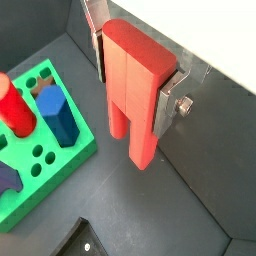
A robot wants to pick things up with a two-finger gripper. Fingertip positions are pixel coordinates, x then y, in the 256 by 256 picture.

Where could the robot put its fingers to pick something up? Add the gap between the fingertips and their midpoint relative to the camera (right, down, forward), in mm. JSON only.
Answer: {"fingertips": [[39, 125], [73, 100]], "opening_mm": 67, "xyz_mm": [-124, -21, 284]}

